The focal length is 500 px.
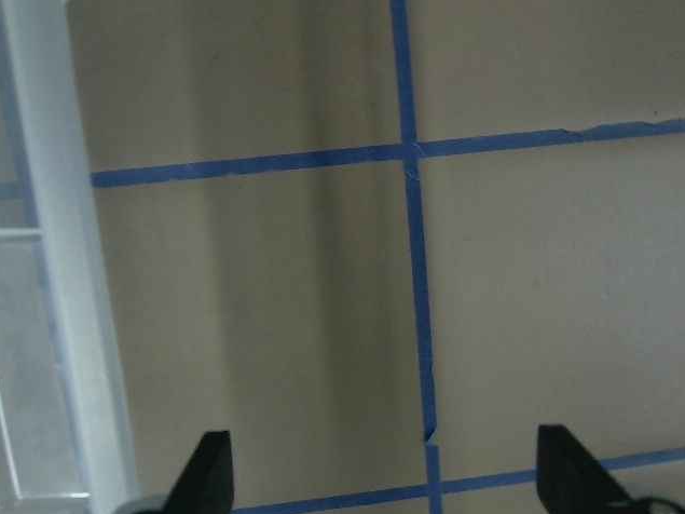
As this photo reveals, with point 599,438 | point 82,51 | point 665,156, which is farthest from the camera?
point 599,438

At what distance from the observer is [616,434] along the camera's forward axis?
364mm

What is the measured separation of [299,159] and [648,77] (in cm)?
23.2

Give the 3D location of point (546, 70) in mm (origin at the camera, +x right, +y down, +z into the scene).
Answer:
(129, -118, 318)

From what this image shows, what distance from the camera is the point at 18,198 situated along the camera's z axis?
31.0cm

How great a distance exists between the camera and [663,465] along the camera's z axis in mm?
372

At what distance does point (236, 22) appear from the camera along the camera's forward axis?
302 mm

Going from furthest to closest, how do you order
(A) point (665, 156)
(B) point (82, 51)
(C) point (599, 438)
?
(C) point (599, 438) → (A) point (665, 156) → (B) point (82, 51)

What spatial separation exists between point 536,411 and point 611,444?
65 mm

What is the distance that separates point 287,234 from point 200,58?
119 mm

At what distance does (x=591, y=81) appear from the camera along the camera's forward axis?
1.052ft

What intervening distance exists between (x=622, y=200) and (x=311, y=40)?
229 mm

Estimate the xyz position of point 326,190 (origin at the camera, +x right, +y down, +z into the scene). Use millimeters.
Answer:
(-10, -43, 322)

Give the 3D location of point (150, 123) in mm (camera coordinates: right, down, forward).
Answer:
(-118, -82, 309)

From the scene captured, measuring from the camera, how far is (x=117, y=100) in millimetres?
305

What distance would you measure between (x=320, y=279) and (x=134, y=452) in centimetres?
17.6

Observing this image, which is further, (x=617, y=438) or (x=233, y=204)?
(x=617, y=438)

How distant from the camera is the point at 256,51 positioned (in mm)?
306

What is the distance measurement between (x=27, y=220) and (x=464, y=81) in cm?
28.7

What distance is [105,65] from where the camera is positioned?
30.1 centimetres

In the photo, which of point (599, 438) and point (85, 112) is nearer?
point (85, 112)

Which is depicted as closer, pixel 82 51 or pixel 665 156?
pixel 82 51

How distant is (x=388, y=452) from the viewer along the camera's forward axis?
0.356 metres
